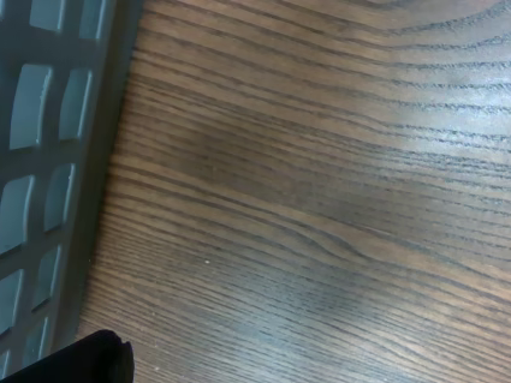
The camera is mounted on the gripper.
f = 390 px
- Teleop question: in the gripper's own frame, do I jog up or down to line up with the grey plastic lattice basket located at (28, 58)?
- Move the gripper up.
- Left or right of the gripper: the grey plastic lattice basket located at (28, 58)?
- My answer: left.
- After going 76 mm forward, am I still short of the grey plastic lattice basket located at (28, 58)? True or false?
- false
